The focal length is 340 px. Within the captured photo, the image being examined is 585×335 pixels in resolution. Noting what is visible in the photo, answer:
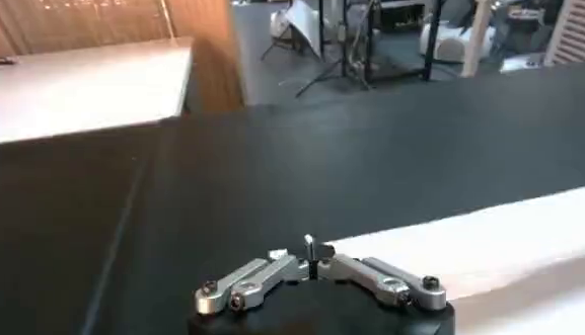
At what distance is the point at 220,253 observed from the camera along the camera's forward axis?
1.093 ft

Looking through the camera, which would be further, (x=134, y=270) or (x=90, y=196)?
(x=90, y=196)

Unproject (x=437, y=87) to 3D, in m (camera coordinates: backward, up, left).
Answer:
(-0.599, 0.144, -0.261)

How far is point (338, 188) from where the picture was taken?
0.399 m

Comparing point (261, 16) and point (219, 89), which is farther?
point (261, 16)

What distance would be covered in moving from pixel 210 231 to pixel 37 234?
0.660 feet

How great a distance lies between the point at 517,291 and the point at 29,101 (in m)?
0.894

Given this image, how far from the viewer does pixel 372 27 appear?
7.215 ft

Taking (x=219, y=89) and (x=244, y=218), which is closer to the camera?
(x=244, y=218)

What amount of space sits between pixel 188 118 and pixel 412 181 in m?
0.378

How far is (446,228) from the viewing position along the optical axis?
1.068ft

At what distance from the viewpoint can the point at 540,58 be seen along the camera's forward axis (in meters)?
2.008

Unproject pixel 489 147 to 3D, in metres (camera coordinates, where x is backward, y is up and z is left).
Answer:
(-0.443, 0.027, -0.262)

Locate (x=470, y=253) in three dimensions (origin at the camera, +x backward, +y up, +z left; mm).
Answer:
(-296, -77, -159)

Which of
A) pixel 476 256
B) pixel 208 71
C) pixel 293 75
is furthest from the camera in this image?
pixel 293 75

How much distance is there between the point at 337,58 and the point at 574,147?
295.5cm

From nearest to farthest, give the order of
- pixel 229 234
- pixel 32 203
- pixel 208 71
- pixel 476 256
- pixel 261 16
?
pixel 476 256
pixel 229 234
pixel 32 203
pixel 208 71
pixel 261 16

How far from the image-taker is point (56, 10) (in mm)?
1068

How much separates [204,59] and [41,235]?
0.799 meters

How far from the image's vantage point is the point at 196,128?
0.545 metres

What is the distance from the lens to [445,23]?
2.926 m

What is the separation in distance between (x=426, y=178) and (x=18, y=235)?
1.566ft

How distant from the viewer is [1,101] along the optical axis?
28.37 inches
